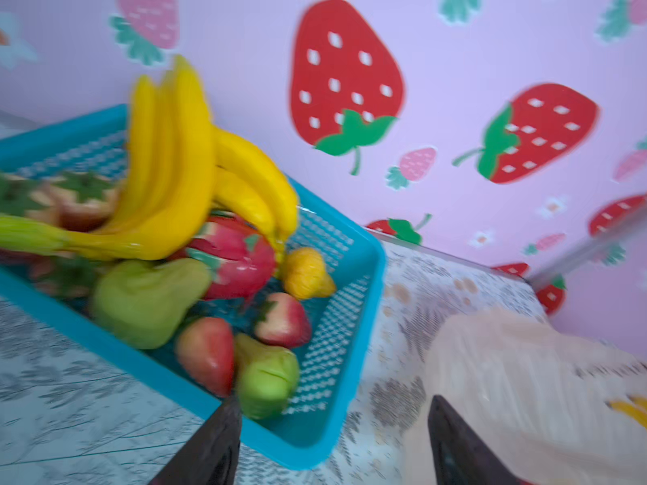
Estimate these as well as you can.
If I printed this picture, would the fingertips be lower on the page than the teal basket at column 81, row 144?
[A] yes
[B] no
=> [A]
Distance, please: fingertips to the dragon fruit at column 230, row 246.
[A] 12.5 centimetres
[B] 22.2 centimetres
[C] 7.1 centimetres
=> [B]
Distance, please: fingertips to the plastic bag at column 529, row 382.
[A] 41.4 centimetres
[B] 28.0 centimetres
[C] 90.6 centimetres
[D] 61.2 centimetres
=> [B]
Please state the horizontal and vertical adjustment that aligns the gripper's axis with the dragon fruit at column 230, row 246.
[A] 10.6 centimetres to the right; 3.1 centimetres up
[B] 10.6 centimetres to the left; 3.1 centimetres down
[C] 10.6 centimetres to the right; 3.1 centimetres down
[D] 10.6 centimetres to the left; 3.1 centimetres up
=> [B]
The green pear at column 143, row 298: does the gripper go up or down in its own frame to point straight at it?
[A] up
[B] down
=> [B]
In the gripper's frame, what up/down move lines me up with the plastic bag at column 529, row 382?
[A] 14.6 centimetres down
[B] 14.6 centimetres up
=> [A]
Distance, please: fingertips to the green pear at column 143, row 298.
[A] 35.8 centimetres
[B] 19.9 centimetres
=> [B]
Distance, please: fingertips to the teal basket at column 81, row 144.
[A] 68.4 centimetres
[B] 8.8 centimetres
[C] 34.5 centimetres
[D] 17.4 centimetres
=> [C]
